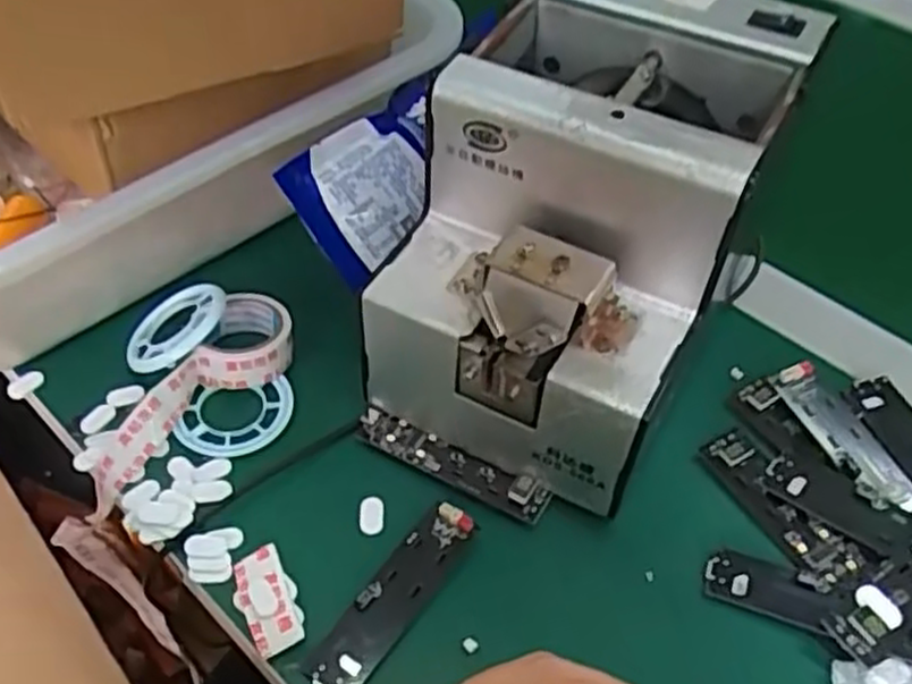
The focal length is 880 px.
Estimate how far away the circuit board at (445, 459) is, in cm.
39.4
